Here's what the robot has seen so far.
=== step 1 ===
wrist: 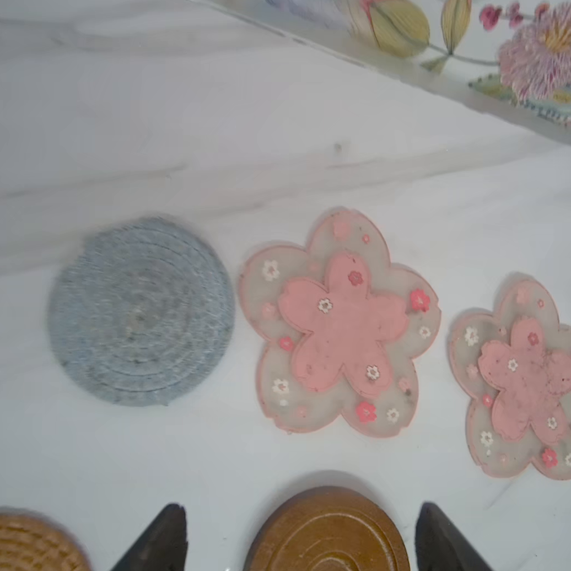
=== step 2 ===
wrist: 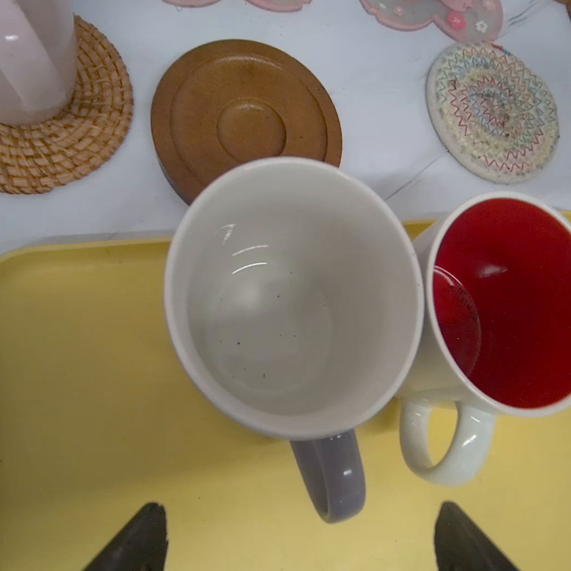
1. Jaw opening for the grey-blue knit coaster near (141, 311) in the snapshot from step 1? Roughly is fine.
approximately 101 mm
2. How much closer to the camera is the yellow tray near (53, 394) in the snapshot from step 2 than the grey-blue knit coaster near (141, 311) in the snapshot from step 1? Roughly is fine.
50 mm
